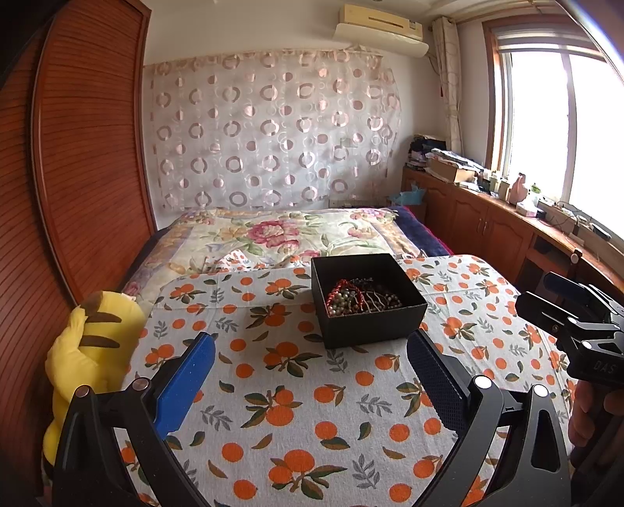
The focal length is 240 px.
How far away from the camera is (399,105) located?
1.801 meters

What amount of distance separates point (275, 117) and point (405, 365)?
208.1cm

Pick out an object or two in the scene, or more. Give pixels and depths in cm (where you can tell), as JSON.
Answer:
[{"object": "wooden counter", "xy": [507, 218], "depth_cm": 107.2}, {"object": "orange-print cloth", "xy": [296, 406], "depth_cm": 21.7}, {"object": "black open box", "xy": [371, 323], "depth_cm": 26.5}, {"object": "floral quilt", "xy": [281, 233], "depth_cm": 120.6}, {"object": "yellow plush toy", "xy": [90, 351]}]

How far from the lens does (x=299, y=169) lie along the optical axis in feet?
6.677

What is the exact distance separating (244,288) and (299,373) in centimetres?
18.5

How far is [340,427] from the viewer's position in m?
0.195

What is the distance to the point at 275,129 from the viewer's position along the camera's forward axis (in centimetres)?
180.8

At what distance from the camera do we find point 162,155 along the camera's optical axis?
1.691 meters

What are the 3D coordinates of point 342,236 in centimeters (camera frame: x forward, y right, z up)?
(119.6, 15.6, 14.8)

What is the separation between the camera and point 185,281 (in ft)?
1.286

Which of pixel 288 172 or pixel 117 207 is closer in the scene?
pixel 117 207

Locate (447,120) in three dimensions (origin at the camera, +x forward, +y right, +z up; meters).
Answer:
(1.644, 1.253, 1.337)

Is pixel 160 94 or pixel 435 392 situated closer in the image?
pixel 435 392

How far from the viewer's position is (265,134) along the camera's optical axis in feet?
5.959

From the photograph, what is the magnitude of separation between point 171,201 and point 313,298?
7.060 ft

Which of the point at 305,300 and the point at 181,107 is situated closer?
the point at 305,300

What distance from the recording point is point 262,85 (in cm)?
157.8

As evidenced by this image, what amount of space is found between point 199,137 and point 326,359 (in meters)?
2.134
